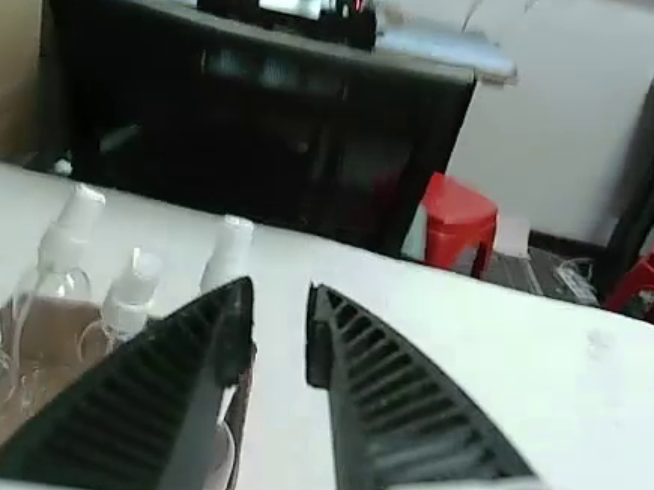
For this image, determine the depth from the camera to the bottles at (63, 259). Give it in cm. 35.5
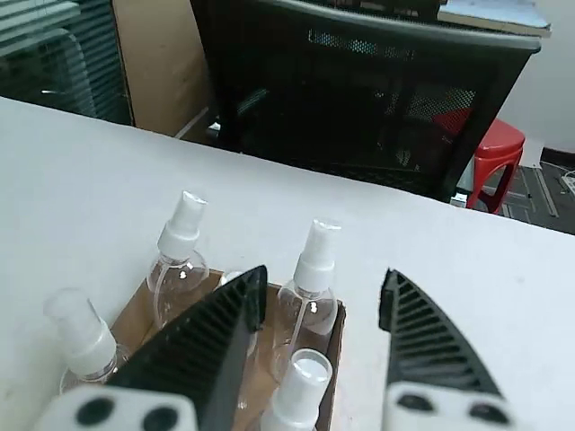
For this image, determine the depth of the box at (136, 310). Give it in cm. 30.8
